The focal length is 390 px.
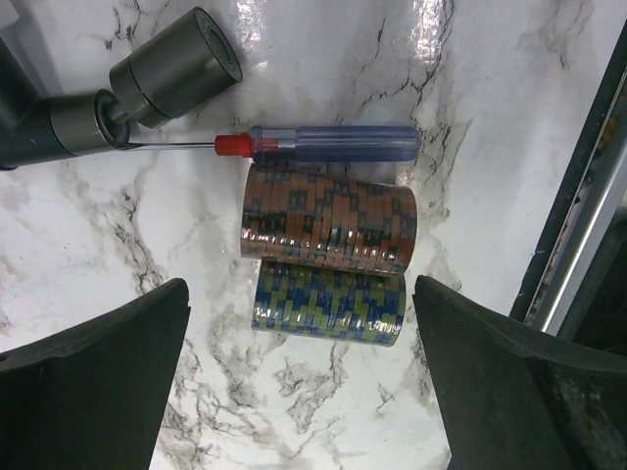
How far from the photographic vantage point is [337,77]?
15.6 centimetres

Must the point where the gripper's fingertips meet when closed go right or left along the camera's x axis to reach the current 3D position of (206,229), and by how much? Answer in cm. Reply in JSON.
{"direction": "left", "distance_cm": 4.9}

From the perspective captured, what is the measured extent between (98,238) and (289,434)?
0.185 m

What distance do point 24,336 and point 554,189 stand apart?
30.4 cm

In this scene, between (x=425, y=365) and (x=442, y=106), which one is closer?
(x=442, y=106)

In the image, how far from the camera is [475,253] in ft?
0.649

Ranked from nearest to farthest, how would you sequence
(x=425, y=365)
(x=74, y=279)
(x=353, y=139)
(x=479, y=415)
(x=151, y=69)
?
(x=479, y=415)
(x=151, y=69)
(x=353, y=139)
(x=74, y=279)
(x=425, y=365)

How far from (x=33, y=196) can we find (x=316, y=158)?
0.139m

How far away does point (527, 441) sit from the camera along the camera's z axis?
0.233 ft

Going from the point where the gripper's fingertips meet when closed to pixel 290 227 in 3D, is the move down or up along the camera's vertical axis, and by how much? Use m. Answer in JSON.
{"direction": "up", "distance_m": 0.023}

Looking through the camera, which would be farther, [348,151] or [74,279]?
[74,279]

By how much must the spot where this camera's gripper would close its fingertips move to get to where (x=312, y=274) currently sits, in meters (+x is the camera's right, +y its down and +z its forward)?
(0.004, -0.003, 0.019)

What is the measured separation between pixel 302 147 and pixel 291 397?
0.172 m

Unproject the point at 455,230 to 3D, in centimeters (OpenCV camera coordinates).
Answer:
(6.9, -0.4, 19.1)

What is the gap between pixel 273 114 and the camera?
0.536 feet

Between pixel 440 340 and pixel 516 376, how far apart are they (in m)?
0.045

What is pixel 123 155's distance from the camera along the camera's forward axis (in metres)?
0.173

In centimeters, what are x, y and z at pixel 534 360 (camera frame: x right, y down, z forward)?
(3.9, 2.2, 6.8)

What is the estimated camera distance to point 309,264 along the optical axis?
0.524 feet

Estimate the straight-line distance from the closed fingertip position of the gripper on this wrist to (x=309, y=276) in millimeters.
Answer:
19

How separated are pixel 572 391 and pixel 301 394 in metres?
0.216

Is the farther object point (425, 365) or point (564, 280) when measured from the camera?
point (425, 365)

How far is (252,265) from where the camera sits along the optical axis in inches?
7.95

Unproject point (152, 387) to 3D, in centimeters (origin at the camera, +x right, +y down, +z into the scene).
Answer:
(-4.9, 4.5, 11.4)

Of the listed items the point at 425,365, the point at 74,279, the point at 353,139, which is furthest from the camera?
the point at 425,365

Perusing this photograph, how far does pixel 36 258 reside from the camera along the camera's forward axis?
0.200 meters

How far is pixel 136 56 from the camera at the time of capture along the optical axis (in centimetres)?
13.3
